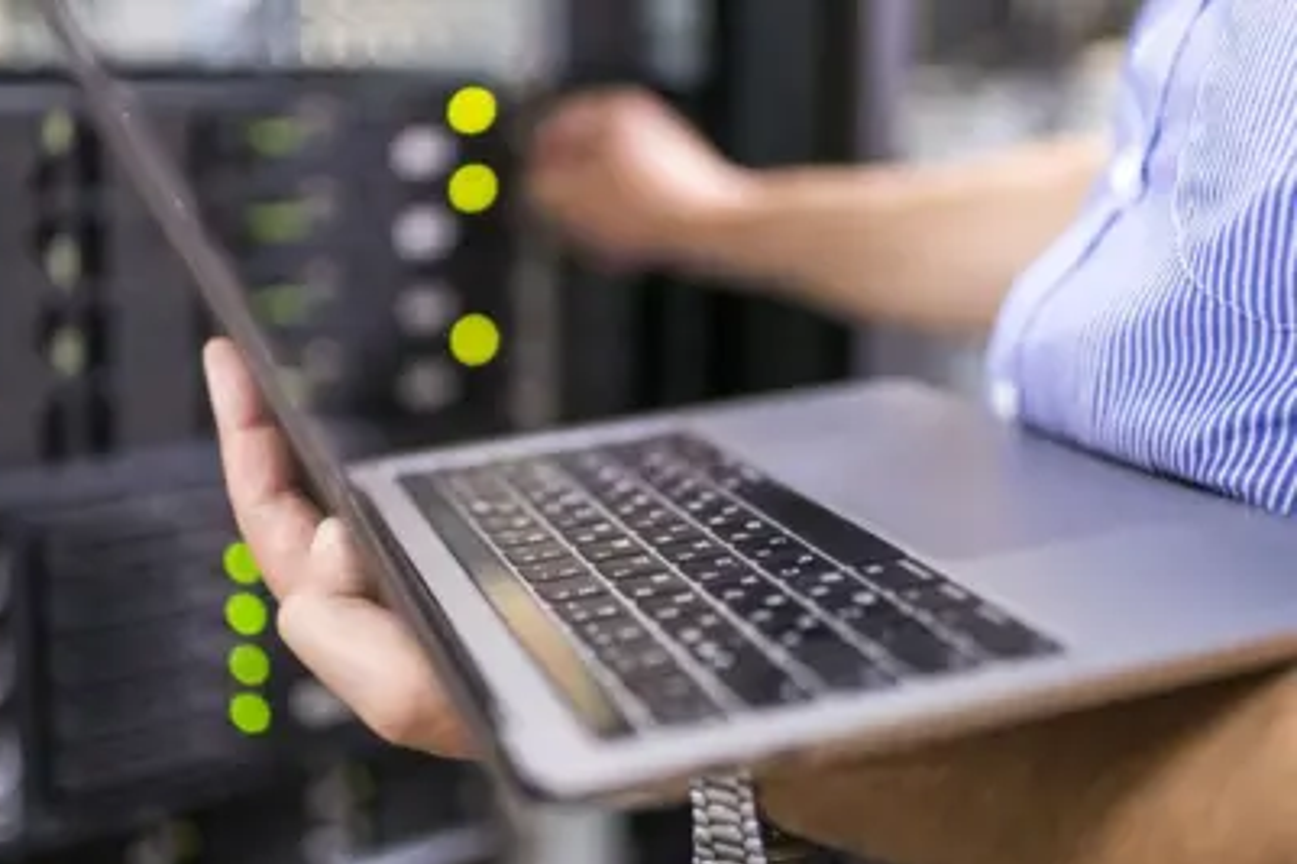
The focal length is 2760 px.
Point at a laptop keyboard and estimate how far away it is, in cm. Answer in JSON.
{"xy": [722, 584], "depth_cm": 72.8}
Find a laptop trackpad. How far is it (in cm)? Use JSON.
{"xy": [959, 487], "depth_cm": 82.8}
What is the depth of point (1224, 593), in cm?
71.6
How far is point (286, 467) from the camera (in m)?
0.747
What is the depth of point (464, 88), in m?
1.138
